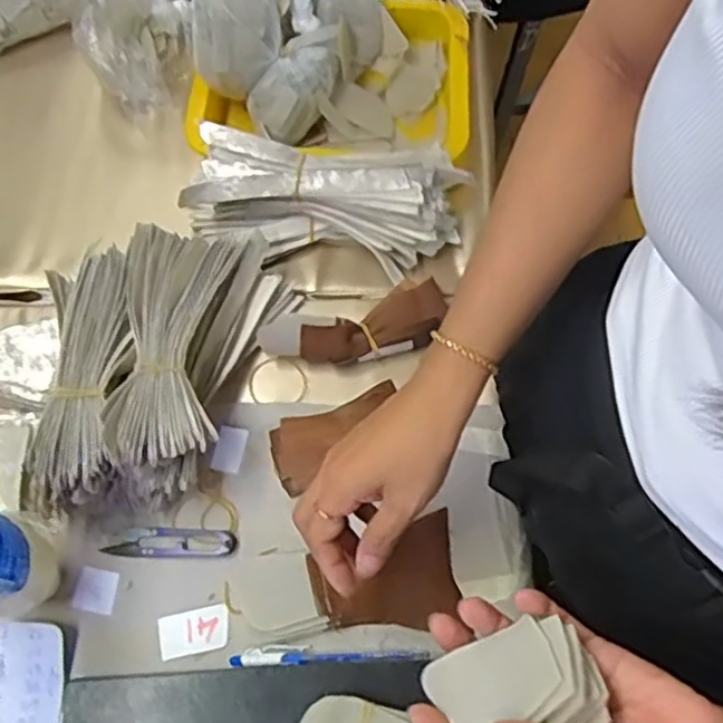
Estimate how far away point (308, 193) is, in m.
0.615
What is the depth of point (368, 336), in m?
0.591
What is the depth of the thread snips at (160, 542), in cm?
56.6
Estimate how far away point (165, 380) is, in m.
0.537
